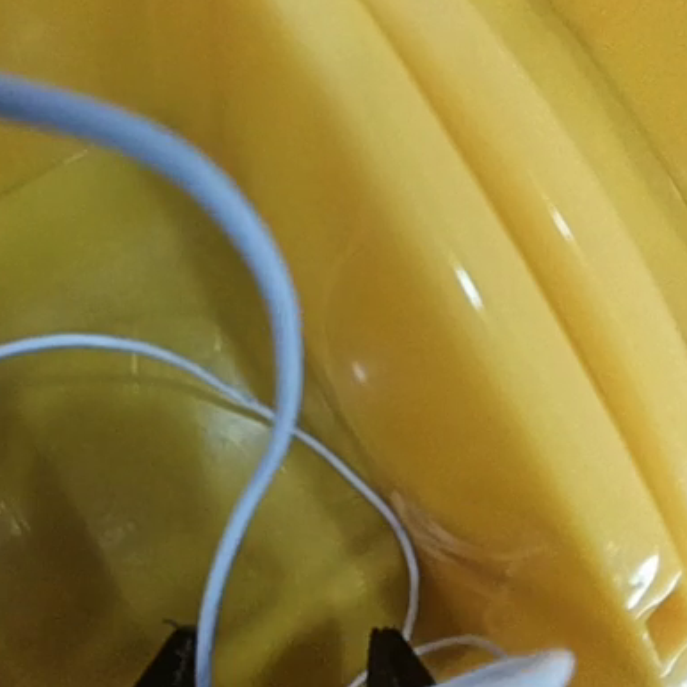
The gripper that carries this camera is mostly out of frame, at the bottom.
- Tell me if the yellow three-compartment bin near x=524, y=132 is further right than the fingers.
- Yes
